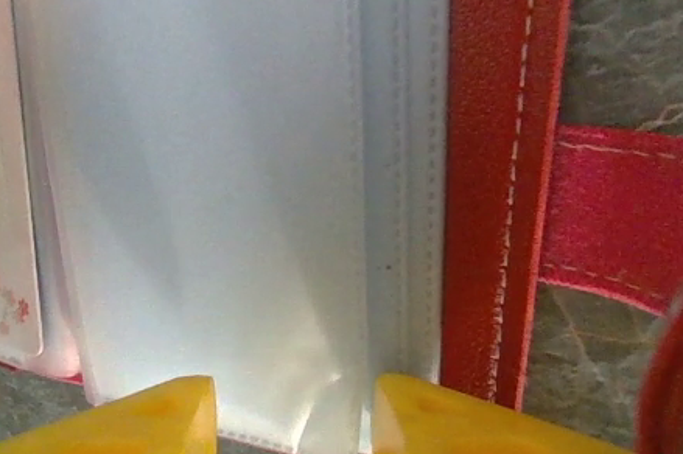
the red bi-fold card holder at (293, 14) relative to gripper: left: 0.0 centimetres / up: 5.6 centimetres / forward: 1.4 centimetres
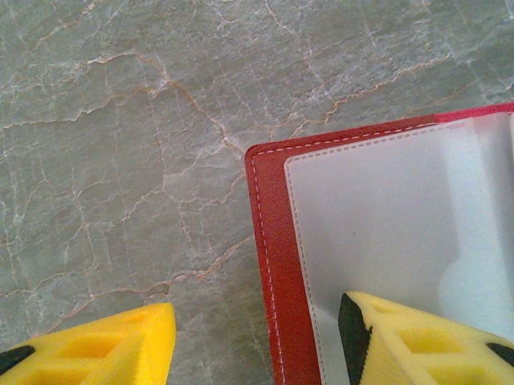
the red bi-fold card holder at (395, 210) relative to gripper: right: 4.0 centimetres / up: 2.8 centimetres / forward: 1.1 centimetres
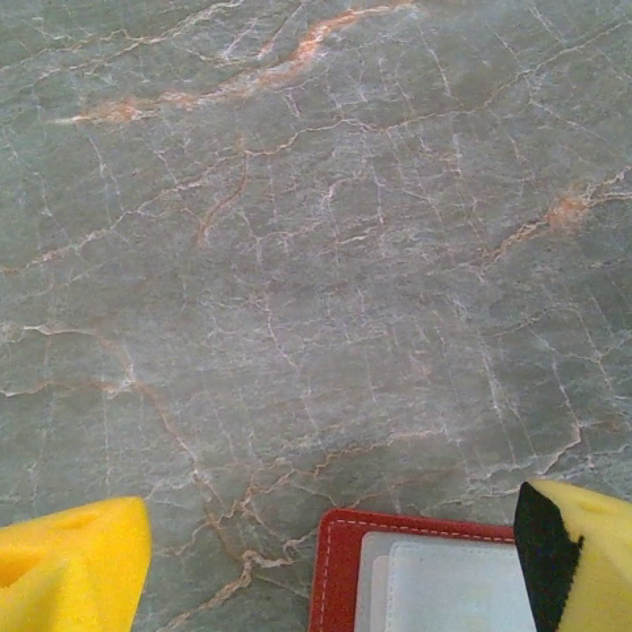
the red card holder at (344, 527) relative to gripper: right: 0.4 centimetres / down: 4.6 centimetres / forward: 3.8 centimetres
